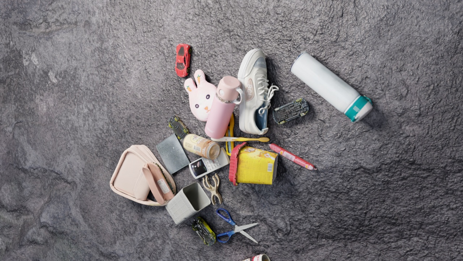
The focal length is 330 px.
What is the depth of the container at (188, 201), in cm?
110.7
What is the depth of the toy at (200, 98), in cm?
104.6
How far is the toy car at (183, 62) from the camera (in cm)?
107.7
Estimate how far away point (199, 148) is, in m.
1.025
